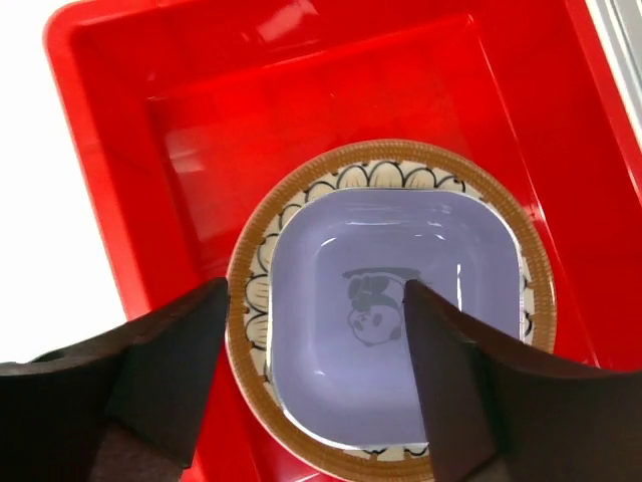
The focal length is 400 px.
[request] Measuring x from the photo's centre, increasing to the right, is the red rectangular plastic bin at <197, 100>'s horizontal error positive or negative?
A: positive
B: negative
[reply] B: negative
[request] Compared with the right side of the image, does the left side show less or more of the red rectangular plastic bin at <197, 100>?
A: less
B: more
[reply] B: more
